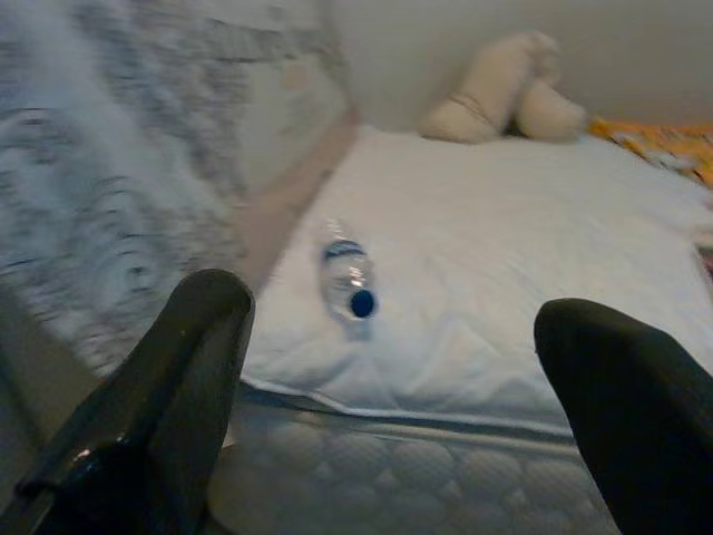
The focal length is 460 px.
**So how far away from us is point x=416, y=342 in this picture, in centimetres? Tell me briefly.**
The range from the camera to point x=416, y=342 is 49.7 centimetres.

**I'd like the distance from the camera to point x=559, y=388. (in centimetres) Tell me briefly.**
The depth of point x=559, y=388 is 9.6 centimetres.

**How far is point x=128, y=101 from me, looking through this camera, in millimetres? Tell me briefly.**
The z-distance from the camera to point x=128, y=101 is 413 millimetres.

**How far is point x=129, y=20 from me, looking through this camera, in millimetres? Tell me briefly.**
The range from the camera to point x=129, y=20 is 444 millimetres.

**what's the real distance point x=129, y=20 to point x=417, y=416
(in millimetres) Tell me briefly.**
As the crow flies, point x=129, y=20 to point x=417, y=416 is 489 millimetres.

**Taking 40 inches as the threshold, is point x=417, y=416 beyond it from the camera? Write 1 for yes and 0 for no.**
0

